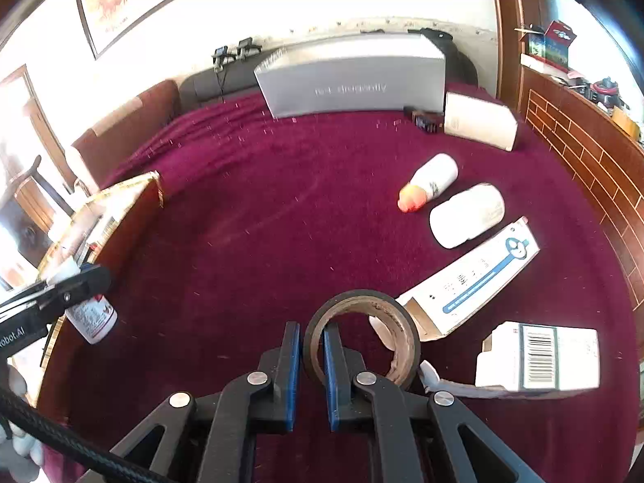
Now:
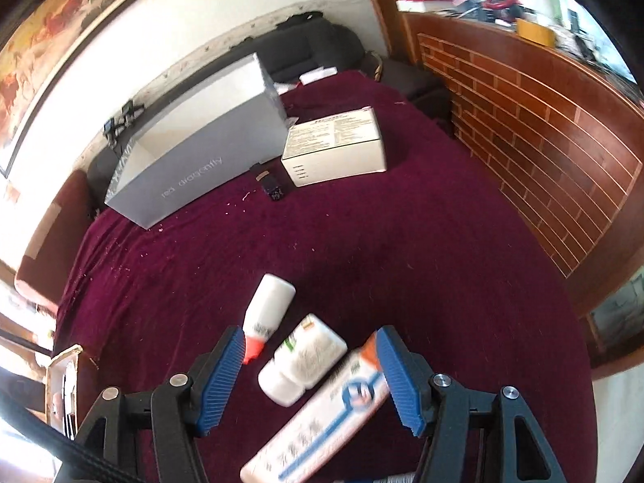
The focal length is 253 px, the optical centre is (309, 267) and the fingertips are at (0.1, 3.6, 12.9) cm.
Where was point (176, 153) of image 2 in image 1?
[351, 62]
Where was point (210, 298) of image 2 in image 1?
[357, 167]
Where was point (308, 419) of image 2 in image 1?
[475, 258]
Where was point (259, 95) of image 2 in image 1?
[437, 58]
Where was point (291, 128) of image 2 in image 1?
[448, 94]
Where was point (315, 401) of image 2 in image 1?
[480, 246]
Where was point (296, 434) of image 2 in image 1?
[465, 269]
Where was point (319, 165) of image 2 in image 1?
[470, 123]
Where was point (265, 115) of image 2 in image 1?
[436, 75]
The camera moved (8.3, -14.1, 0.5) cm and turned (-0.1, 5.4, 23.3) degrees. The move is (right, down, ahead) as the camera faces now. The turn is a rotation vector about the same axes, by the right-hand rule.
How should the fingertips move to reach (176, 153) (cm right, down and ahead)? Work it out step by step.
Same point in image 1: (351, 62)
Lens distortion: too large to triangulate
Depth by eye ≈ 25.2 cm
Right of the camera ≈ -16.0 cm
Down from the camera ≈ -13.9 cm
Offset = (right, down, depth) − fingertips = (-16.0, -13.9, 25.2) − (0.1, 3.6, 12.9) = (-16.1, -17.5, 12.3) cm
Would the fingertips close on that exact spot? no
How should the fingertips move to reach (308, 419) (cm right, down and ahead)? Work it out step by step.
Same point in image 1: (475, 258)
Lens distortion: too large to triangulate
Depth by eye ≈ 13.8 cm
Right of the camera ≈ 0.0 cm
Down from the camera ≈ 9.5 cm
Offset = (right, down, depth) − fingertips = (0.0, 9.5, 13.8) − (0.1, 3.6, 12.9) = (-0.1, 5.9, 0.9) cm
Would the fingertips close on that exact spot? no
